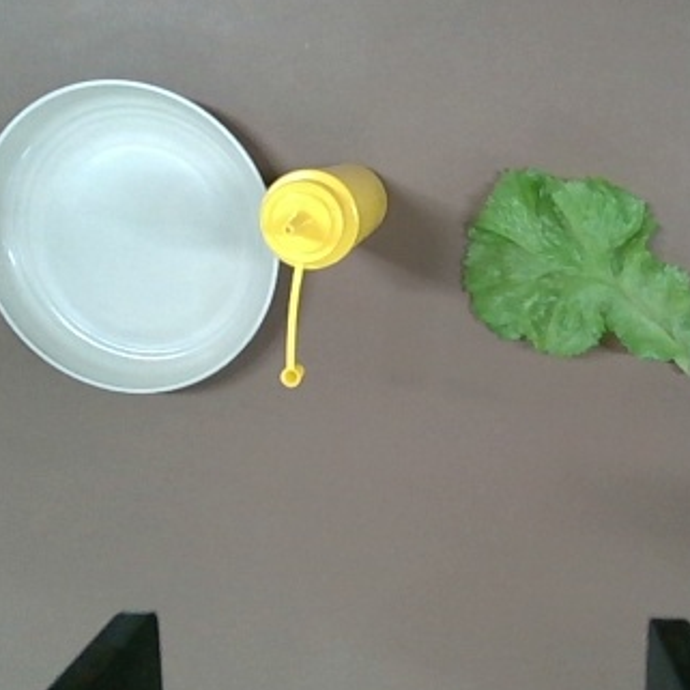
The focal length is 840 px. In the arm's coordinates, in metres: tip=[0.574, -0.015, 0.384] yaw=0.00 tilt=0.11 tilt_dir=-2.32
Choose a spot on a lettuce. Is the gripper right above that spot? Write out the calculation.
Lettuce: at (579, 267)
Spot straight below the gripper: (487, 311)
Offset right in the image ≈ 0.058 m
Offset up in the image ≈ 0.028 m
Image right, in the arm's axes = (cos(yaw), sin(yaw)) = (cos(0.00), sin(0.00)) = (1.000, 0.000)
Image up, in the arm's axes = (-sin(yaw), cos(yaw)) = (0.000, 1.000)
Move = offset right * image right + offset up * image up = 0.058 * (1.000, 0.000) + 0.028 * (0.000, 1.000) = (0.058, 0.028) m
New position = tip + move = (0.574, -0.015) + (0.058, 0.028) = (0.632, 0.013) m
Distance to move = sqrt(0.058^2 + 0.028^2) = 0.064 m
Lined up (within 0.02 m)? 0.064 >= 0.02, so no
